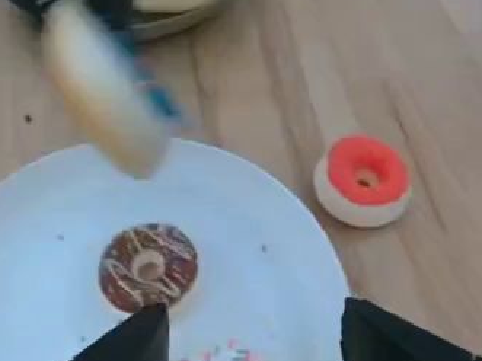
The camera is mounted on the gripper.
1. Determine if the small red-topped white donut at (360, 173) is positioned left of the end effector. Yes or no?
No
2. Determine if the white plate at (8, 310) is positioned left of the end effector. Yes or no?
Yes
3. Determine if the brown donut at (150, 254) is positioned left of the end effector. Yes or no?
Yes
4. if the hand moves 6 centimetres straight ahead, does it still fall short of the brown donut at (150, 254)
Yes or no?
Yes
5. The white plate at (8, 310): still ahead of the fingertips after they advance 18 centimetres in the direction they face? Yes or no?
No
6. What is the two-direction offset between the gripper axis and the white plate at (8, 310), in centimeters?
10.5 left; 5.7 down
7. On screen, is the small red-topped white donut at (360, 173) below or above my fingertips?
Above
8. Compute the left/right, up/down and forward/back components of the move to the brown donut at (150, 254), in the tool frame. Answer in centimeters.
3.7 left; 3.0 down; 10.6 forward
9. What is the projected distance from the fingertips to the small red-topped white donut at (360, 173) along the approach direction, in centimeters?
14.7
